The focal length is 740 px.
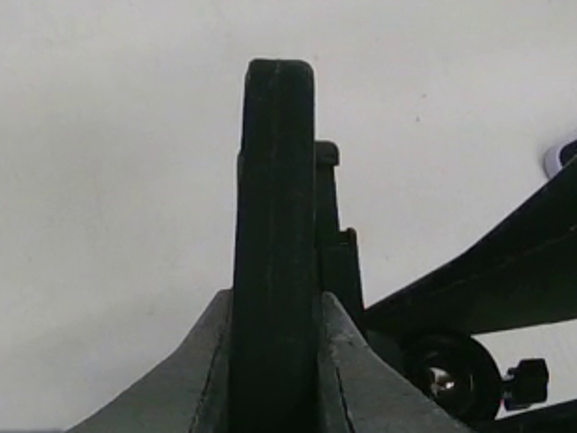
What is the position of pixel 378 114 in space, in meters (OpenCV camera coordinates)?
(0.050, -0.056, 0.409)

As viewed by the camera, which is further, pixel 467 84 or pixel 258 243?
pixel 467 84

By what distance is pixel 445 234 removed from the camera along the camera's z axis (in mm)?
392

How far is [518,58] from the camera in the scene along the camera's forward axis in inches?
17.64

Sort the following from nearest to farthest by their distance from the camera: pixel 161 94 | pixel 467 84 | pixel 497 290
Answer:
pixel 497 290
pixel 161 94
pixel 467 84

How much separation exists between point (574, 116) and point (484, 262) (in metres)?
0.328

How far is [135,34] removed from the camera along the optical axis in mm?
389

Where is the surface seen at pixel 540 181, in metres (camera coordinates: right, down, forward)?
(0.144, -0.020, 0.419)

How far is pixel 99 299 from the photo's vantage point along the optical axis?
0.336 meters

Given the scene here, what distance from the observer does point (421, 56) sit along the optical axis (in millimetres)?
430

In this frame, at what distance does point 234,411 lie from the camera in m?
0.102

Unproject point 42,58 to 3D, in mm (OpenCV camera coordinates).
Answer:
(-125, -80, 371)

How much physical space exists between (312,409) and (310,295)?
1.6 centimetres

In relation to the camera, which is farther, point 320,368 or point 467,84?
point 467,84

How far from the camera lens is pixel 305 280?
0.357ft

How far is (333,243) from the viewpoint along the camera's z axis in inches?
6.54

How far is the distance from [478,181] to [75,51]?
228 millimetres

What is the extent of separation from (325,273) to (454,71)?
0.991ft

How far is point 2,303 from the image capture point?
324 mm

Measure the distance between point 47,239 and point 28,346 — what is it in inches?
1.97

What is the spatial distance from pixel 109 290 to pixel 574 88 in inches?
11.96

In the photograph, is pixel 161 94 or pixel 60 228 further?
pixel 161 94

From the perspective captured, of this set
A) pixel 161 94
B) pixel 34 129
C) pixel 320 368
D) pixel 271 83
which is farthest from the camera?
pixel 161 94
